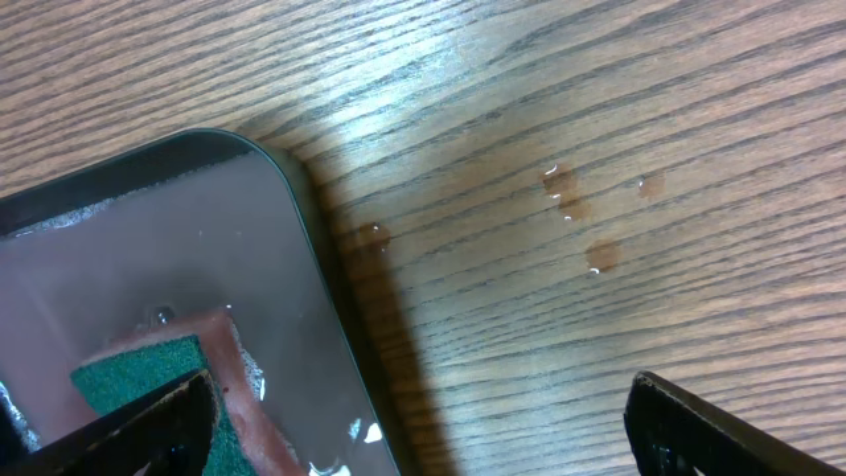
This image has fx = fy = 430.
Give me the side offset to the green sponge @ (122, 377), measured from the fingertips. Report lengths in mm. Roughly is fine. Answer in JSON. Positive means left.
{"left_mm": 115}

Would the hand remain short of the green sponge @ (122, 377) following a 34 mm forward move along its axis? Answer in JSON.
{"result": true}

